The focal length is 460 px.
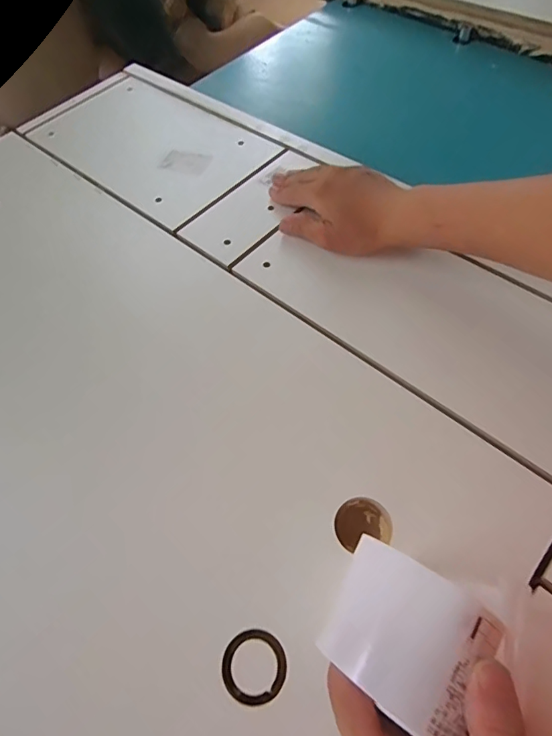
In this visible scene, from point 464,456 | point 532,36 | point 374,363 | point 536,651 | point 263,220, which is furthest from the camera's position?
point 532,36

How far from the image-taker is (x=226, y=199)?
524 mm

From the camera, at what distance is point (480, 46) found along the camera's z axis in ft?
2.443

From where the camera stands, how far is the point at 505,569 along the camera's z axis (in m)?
0.307

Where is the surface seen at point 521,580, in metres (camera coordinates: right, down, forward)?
(0.160, 0.138, 0.302)

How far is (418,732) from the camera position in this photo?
201 mm

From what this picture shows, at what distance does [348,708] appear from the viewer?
0.706ft

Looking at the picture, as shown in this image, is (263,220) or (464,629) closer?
(464,629)

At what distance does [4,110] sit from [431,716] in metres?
2.589

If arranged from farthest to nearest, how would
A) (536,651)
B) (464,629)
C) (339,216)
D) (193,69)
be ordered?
1. (193,69)
2. (339,216)
3. (536,651)
4. (464,629)

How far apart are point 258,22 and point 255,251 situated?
2064 mm

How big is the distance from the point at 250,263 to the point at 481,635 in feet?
1.182

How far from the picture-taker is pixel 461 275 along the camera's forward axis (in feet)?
1.415

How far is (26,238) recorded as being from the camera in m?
0.542

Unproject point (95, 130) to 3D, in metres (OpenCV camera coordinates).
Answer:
(-0.240, -0.316, 0.617)

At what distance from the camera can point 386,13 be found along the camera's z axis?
0.811 metres

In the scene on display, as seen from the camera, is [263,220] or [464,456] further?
[263,220]

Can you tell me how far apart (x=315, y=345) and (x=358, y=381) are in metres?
0.050

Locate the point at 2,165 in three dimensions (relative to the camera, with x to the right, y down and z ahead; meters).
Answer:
(-0.343, -0.254, 0.581)

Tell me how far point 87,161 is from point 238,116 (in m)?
0.201

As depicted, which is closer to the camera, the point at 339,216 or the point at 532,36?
the point at 339,216

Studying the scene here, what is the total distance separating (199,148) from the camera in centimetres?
57.7

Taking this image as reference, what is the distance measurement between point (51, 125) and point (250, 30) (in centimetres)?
180.2
